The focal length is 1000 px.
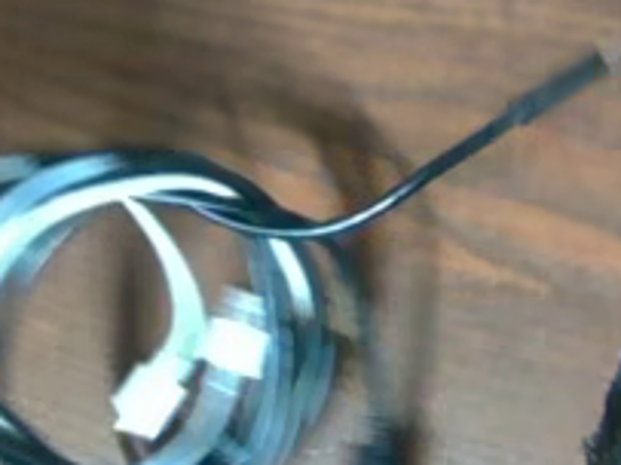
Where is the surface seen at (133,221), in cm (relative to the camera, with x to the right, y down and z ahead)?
(-6.3, -0.4, 34.9)

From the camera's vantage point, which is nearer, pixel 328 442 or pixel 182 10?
pixel 328 442

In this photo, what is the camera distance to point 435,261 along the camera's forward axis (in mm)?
318

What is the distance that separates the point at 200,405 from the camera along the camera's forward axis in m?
0.31

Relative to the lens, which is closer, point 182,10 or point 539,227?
point 539,227

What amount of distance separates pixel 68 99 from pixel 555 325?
0.616 feet

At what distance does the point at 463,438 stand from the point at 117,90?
0.17 metres

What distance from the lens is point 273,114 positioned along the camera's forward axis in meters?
0.34

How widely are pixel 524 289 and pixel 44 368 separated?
163 mm

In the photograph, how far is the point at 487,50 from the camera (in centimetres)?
32.7

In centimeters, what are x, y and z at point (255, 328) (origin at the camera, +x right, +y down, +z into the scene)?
(-1.7, 2.8, 30.2)

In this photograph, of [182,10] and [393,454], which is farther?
[182,10]

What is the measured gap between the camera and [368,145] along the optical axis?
33.1cm

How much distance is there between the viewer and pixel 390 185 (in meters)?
0.33

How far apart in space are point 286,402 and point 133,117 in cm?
12.1

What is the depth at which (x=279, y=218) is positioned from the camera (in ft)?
0.99

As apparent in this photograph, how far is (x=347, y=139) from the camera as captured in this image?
0.33 meters

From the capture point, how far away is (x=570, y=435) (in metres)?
0.30

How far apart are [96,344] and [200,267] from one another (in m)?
0.05

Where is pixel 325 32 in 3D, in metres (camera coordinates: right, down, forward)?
(0.005, -0.069, 0.344)

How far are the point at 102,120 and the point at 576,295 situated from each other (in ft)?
0.56
